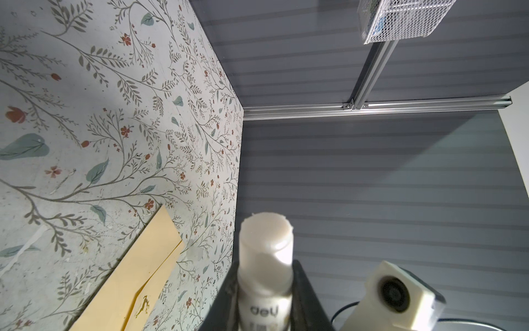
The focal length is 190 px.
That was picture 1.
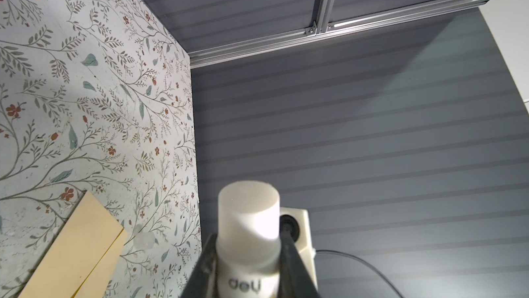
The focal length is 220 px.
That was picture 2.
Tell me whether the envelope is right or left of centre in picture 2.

Left

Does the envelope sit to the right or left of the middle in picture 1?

Left

